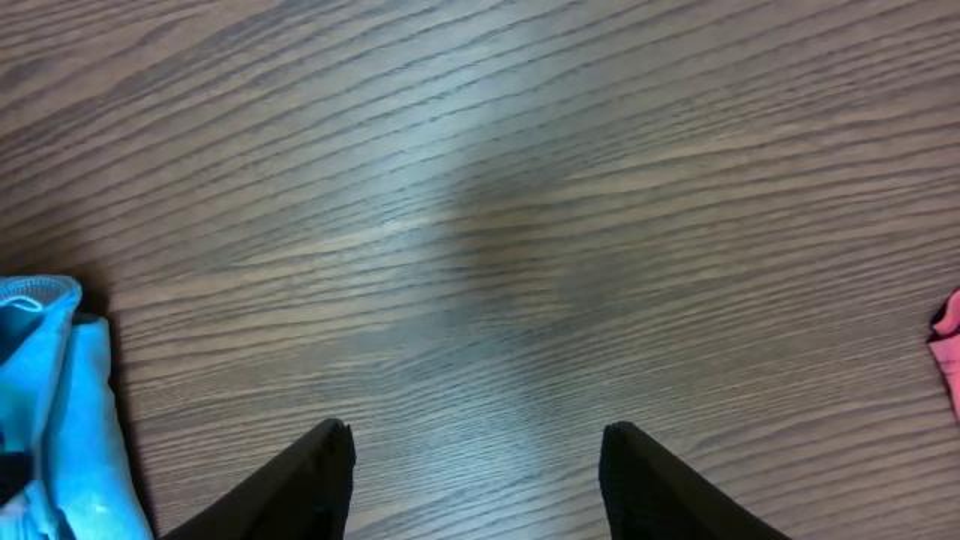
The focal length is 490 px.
**Question:** Give the along-axis distance from the fingertip plane to the red cloth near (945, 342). Answer in millimeters. Number only.
**Answer:** 150

**Question:** which way to nudge the arm for the red cloth, left or right
**Answer:** right

